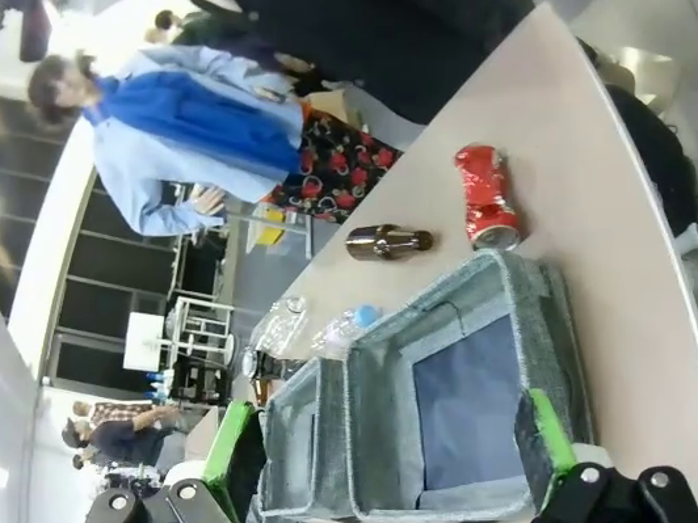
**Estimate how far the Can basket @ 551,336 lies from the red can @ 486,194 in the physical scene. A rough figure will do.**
18 cm

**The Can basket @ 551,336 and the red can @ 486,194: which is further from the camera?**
the red can

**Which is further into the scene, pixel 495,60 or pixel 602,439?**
pixel 495,60

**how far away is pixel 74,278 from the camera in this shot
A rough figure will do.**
553 cm

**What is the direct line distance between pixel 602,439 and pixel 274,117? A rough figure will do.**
121 cm

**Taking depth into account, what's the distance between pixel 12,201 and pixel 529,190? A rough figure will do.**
578 cm

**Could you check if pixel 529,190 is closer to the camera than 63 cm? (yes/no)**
yes

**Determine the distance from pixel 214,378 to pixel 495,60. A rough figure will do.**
505 cm

